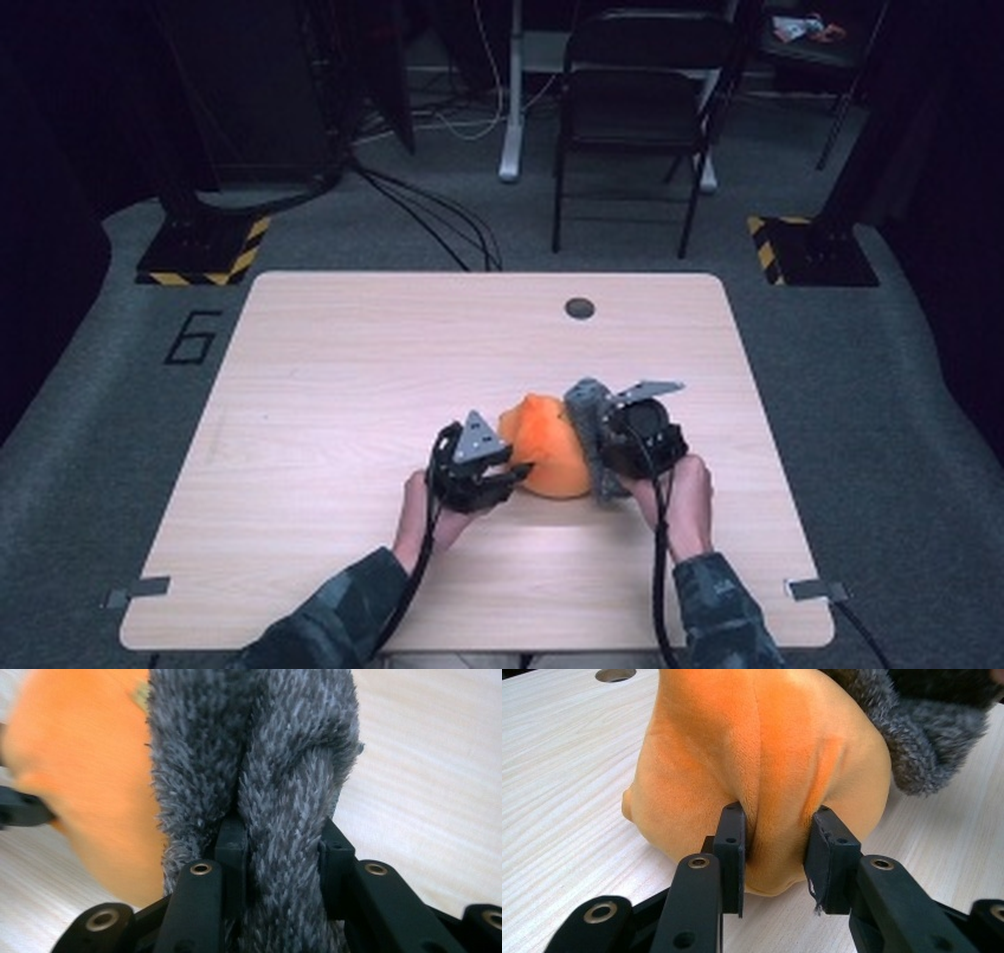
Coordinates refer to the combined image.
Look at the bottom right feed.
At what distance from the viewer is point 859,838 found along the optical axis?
126 mm

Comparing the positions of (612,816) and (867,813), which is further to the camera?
(612,816)

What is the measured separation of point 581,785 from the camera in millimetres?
204

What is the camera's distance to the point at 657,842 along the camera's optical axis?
0.13m

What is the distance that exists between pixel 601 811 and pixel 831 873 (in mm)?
176

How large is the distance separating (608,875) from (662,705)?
0.11 metres

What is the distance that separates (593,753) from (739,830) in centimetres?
21.0

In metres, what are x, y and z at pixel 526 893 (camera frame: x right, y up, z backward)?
(-0.133, -0.048, -0.150)

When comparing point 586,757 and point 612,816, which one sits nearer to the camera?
point 612,816

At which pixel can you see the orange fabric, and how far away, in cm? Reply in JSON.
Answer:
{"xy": [763, 788], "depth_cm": 9.0}

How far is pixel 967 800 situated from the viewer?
205 mm

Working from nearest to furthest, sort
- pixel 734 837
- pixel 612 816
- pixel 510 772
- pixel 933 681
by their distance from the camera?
pixel 734 837 → pixel 933 681 → pixel 612 816 → pixel 510 772

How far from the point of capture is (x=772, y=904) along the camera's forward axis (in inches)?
5.88

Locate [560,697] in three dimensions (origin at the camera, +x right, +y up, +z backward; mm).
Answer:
(-217, 128, -287)

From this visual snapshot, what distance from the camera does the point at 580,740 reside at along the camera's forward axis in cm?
24.0

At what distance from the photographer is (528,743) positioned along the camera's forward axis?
23.5 centimetres

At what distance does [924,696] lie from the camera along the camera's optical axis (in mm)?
137

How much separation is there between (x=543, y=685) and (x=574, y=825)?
0.24 metres
